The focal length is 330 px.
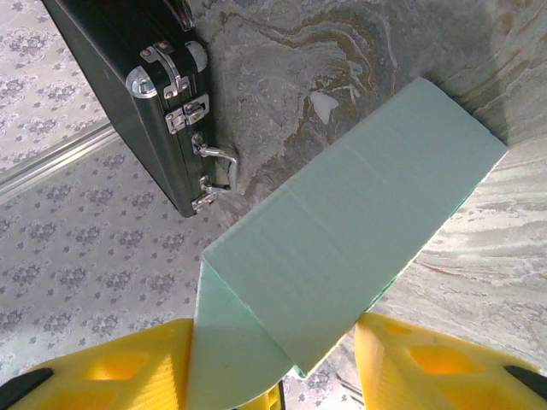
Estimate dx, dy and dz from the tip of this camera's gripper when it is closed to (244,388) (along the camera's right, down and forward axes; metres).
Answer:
(-0.009, 0.009, -0.012)

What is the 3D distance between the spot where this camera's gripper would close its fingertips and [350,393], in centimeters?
66.6

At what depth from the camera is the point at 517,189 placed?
12.0 centimetres

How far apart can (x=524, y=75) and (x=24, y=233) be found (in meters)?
0.82

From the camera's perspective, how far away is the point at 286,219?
0.313 ft

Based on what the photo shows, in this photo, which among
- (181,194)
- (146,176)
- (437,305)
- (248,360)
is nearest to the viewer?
(248,360)

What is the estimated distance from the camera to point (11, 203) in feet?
2.25

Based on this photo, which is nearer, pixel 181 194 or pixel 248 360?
pixel 248 360

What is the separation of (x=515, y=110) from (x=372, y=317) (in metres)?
0.08

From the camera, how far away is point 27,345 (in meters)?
0.61

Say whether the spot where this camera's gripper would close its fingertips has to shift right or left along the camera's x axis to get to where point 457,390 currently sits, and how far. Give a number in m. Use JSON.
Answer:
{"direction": "right", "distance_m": 0.031}

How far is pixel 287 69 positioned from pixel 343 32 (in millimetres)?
52

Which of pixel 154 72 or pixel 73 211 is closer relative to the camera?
pixel 154 72

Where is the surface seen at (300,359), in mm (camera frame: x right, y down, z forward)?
(6, 39, 84)

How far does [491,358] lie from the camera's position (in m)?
0.07

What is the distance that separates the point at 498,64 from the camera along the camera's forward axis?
0.10 meters

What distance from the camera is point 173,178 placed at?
368 mm

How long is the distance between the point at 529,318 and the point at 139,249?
0.67m

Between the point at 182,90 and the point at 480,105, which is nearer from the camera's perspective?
the point at 480,105

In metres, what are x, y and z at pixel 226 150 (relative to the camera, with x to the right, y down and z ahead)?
(-0.048, -0.054, 0.327)

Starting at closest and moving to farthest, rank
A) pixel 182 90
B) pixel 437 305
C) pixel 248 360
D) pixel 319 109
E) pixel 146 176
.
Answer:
pixel 248 360, pixel 319 109, pixel 437 305, pixel 182 90, pixel 146 176

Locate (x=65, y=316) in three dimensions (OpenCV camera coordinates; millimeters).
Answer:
(-402, 214, 635)

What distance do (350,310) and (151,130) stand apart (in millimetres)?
242

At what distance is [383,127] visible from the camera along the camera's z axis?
0.11 metres

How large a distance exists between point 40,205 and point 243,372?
0.78m

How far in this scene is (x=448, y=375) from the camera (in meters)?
0.06

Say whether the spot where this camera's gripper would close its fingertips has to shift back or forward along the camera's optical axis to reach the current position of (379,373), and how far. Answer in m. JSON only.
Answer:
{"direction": "back", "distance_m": 0.020}
